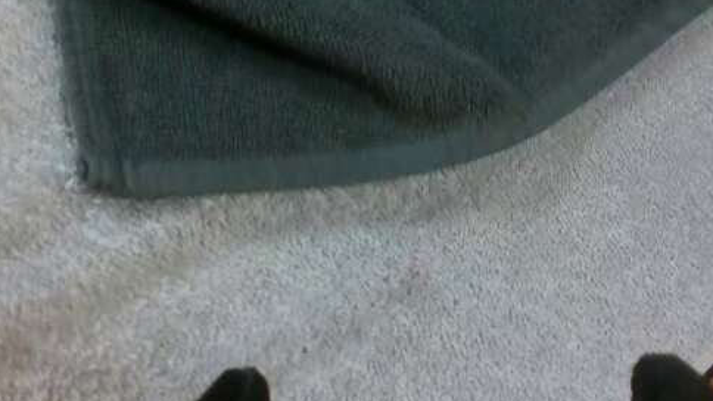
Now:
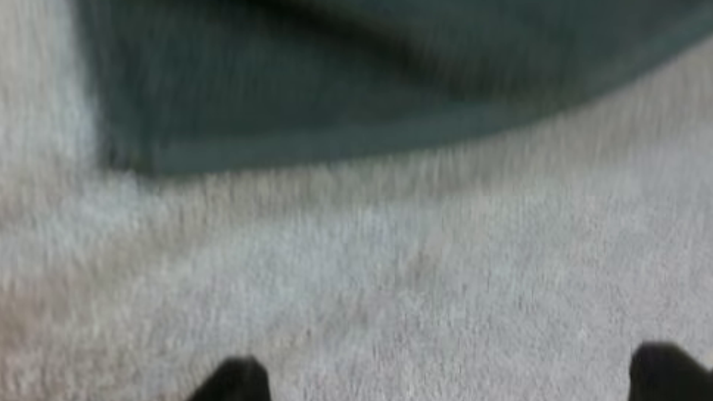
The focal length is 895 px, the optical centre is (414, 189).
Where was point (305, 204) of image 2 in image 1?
[299, 224]
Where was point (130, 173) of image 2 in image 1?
[130, 199]
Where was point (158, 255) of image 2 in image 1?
[158, 278]
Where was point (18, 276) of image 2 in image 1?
[25, 300]
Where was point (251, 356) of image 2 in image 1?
[250, 368]
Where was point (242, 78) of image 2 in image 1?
[236, 106]
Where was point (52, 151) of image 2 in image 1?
[55, 180]
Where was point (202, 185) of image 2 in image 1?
[199, 209]
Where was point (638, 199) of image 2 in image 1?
[625, 212]
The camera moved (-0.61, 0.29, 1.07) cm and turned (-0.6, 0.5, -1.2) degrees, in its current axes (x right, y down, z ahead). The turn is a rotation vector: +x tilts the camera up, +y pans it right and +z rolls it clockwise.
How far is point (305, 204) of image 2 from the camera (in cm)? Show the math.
Same point in image 1: (299, 224)
Lens distortion: small
Corrected for the turn = (299, 224) rotated by (0.6, -0.5, 1.2) degrees = (290, 212)
Disparity in x = 290 - 305 = -15 px
Pixels from centre = 290 - 414 = -124 px
Depth = (focal length * move right - pixels from centre * move ahead) / disparity = (895 * (-0.61) - (-124) * 1.07) / (-15) = (-545.95 - (-132.68)) / (-15) = -413.27 / (-15) = 27.6 cm
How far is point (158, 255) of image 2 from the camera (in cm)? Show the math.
Same point in image 1: (158, 278)
Lens distortion: small
Corrected for the turn = (158, 278) rotated by (0.6, -0.5, 1.2) degrees = (148, 263)
Disparity in x = 148 - 158 = -10 px
Pixels from centre = 148 - 414 = -266 px
Depth = (focal length * move right - pixels from centre * move ahead) / disparity = (895 * (-0.61) - (-266) * 1.07) / (-10) = (-545.95 - (-284.62)) / (-10) = -261.33 / (-10) = 26.1 cm
